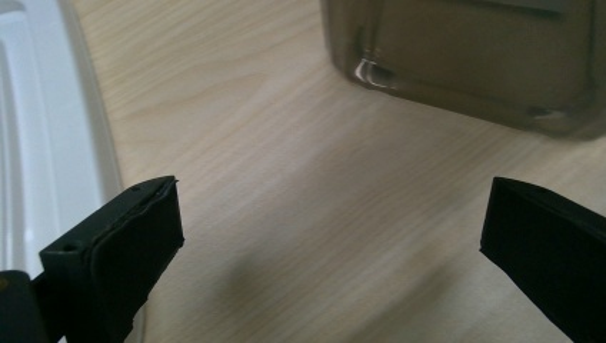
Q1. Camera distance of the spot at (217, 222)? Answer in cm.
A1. 12.6 cm.

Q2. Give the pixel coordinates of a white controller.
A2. I'd need a view that shows the white controller, and this one doesn't.

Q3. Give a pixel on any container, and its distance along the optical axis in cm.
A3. (463, 65), 14.7 cm

